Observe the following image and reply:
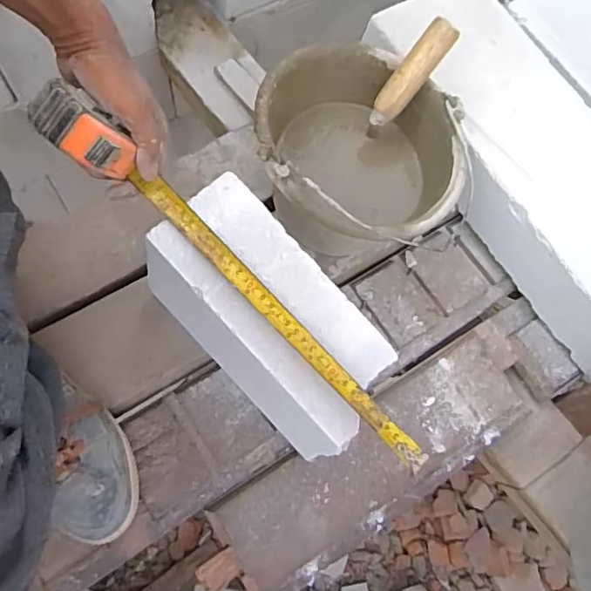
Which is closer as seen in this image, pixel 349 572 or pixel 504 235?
pixel 504 235

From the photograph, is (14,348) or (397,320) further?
(397,320)

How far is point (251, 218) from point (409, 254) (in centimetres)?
34.3

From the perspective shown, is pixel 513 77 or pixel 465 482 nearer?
pixel 513 77

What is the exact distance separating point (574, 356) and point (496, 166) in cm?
27.6

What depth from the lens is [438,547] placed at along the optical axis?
7.526ft

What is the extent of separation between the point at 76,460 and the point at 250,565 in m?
0.228

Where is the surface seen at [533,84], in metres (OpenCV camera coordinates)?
(0.325, -0.289, 0.748)

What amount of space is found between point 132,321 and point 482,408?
1.485ft

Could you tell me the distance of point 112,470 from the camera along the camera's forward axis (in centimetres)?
56.7

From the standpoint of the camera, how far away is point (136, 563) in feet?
7.485

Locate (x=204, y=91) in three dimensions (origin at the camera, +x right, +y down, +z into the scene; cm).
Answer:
(-14.8, -33.1, 89.2)

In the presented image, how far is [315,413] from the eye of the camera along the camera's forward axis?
1.520ft

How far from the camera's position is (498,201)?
0.697m

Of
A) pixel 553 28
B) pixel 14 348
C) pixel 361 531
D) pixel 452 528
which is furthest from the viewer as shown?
pixel 452 528

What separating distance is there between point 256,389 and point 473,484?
2.120 metres

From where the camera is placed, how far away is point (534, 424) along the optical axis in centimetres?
76.0

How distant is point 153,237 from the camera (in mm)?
462

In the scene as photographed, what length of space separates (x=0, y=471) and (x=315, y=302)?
304 mm

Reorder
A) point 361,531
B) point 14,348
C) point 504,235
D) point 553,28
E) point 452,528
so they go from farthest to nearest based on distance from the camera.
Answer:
point 452,528
point 553,28
point 504,235
point 361,531
point 14,348

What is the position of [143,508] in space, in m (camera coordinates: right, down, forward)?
(-0.169, 0.237, 0.609)

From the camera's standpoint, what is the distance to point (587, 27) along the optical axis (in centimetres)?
81.2

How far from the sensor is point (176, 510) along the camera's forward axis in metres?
0.617
